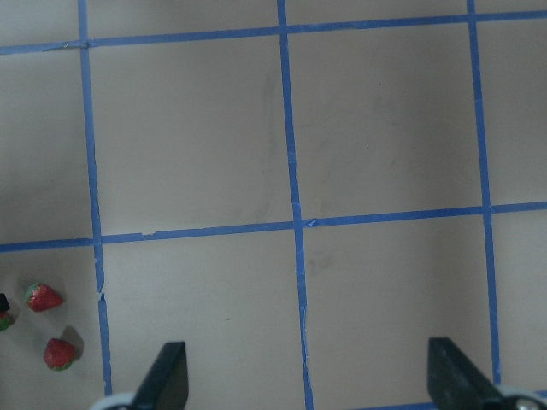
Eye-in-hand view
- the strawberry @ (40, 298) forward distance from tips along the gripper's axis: 28.6 centimetres
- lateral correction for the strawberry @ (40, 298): Left
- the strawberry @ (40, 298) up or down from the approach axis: Down
